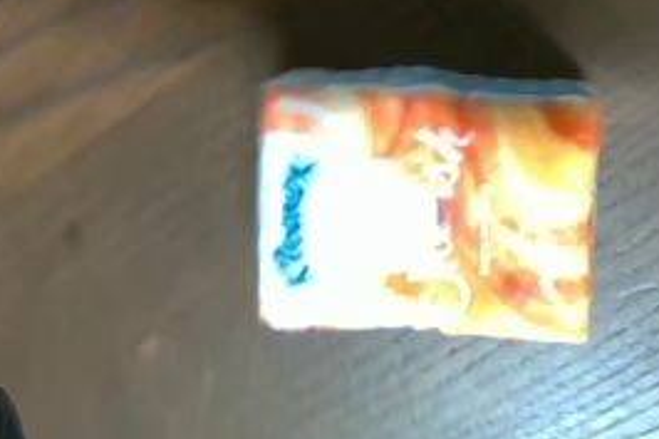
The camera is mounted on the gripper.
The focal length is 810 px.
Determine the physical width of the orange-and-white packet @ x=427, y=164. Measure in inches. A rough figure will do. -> ~3 inches
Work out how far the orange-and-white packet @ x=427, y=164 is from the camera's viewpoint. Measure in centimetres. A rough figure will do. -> ~16 centimetres
